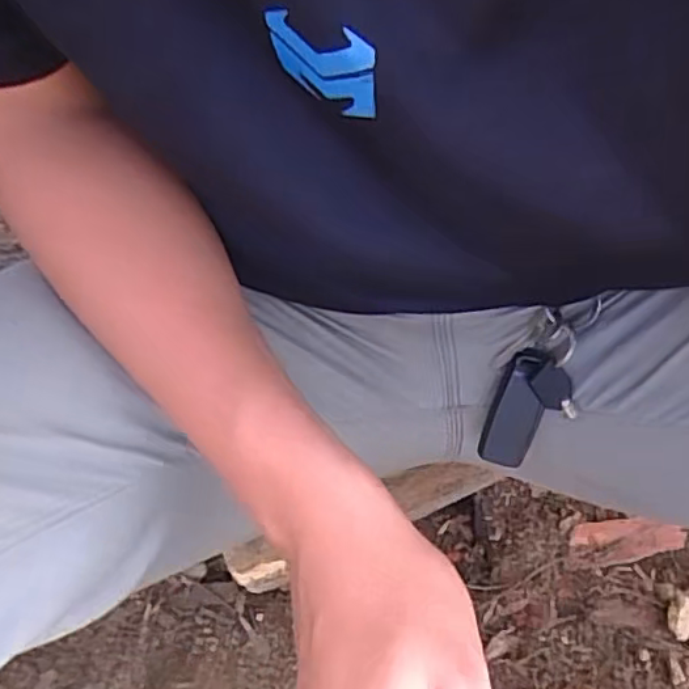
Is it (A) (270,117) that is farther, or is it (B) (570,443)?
(B) (570,443)

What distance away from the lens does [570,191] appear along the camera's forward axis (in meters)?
0.239

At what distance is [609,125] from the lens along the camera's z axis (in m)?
0.214

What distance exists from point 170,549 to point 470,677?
18.8 cm

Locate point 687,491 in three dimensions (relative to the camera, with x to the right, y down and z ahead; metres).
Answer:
(0.199, 0.086, 0.429)

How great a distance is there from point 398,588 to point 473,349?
0.605 feet

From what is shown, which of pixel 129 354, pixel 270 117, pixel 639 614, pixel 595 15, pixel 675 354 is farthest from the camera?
pixel 639 614

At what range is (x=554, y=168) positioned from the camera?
23.4 cm

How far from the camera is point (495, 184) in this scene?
248 mm

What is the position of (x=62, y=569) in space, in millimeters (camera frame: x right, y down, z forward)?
(-132, 105, 345)

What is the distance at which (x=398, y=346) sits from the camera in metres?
0.431

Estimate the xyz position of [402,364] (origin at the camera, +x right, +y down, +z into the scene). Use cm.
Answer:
(3.4, 1.2, 43.5)

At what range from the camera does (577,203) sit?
24.2 cm

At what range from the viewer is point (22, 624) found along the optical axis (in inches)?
13.38

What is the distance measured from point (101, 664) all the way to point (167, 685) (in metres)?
0.064

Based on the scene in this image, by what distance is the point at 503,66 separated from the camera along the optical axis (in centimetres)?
21.6

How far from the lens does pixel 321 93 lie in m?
0.248

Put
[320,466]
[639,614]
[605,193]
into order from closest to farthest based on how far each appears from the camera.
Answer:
[605,193], [320,466], [639,614]

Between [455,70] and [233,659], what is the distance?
575 millimetres

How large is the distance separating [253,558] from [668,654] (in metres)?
0.369

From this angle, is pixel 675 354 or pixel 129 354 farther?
pixel 675 354

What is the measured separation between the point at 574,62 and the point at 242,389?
0.590 feet

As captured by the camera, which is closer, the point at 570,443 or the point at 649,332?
the point at 649,332
